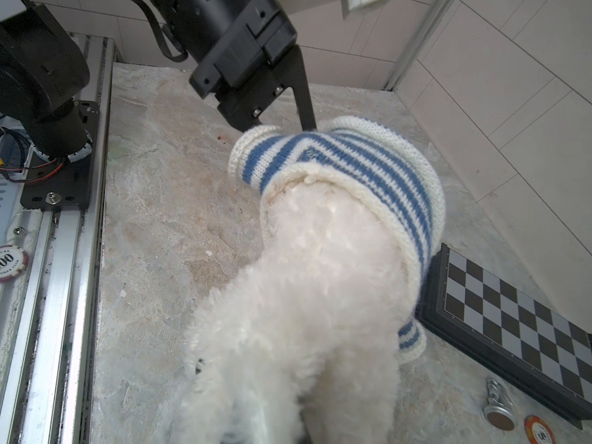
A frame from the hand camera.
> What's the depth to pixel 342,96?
26.7 in
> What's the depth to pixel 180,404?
9.0 in
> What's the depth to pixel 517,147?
22.8 in
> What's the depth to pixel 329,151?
4.7 in
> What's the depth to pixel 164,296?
10.8 in
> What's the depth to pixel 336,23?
25.7 in
